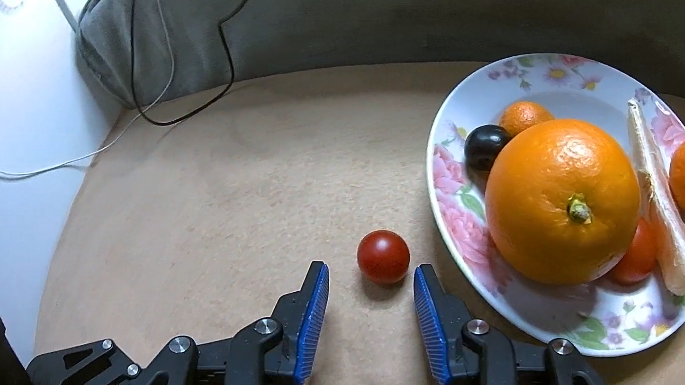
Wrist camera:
Query: Would it be incorrect to say the orange at (561,199) sits farther from the lens than the red cherry tomato at (383,250)?
Result: yes
Query: If the orange at (561,199) were picked up and set down right beside the red cherry tomato at (383,250), would it have moved mostly toward the camera or away from the camera?
Result: away from the camera
Query: To get rid of the orange at (561,199) with a single half-width crop, which side should I cut away, left or right?
Result: right
Query: If the camera panned left, would the floral plate at (606,318)'s distance from the centre of the view grow?
Result: yes
Query: Suppose the robot picks up the orange at (561,199), then the red cherry tomato at (383,250). Which way does its hand move between the picks, right or left?
Result: left
